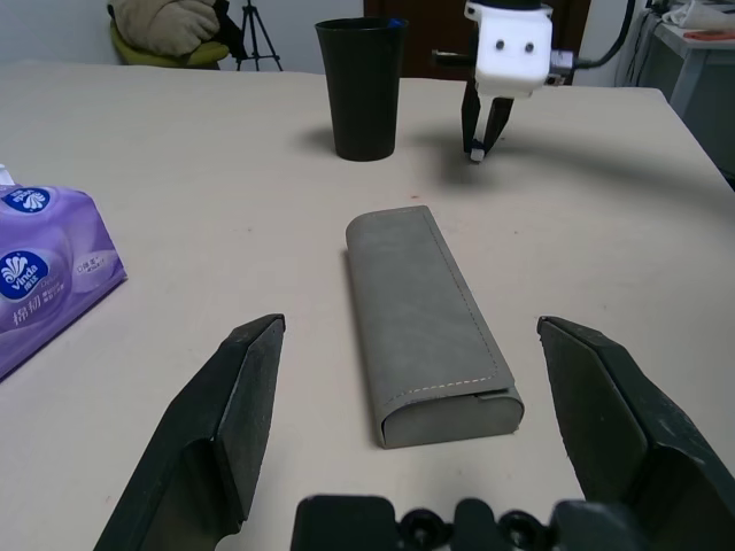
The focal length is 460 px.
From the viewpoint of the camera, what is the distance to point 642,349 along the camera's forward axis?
221 millimetres

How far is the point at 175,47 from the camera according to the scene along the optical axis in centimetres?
144.5

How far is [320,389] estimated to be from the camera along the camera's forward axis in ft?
0.684

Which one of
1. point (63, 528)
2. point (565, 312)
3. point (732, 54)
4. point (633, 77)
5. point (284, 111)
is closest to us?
point (63, 528)

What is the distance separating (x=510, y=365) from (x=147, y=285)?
21.9 centimetres

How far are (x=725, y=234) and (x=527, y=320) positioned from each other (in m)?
0.176

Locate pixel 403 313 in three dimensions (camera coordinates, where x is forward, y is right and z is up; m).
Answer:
(0.208, 0.016, -0.017)

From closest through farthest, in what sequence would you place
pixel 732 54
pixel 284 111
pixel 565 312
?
pixel 565 312 < pixel 284 111 < pixel 732 54

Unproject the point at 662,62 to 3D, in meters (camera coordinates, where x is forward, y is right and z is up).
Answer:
(1.568, 1.031, 0.752)

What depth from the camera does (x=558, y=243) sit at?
303 mm

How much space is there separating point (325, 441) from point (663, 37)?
1.790 metres

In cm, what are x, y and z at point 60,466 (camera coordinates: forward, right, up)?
(18.1, -12.5, -7.7)

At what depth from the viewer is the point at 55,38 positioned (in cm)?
139.8

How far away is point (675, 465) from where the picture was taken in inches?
2.73

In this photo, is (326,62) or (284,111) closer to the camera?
(326,62)

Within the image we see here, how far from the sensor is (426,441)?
182 millimetres

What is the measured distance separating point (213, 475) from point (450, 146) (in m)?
0.430

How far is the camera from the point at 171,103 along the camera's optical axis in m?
0.627

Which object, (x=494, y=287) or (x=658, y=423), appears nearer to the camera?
(x=658, y=423)

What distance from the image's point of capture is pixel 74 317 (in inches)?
9.82

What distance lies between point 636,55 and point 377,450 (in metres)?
2.111

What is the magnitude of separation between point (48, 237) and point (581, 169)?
0.401 metres

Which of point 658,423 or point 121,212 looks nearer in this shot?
point 658,423
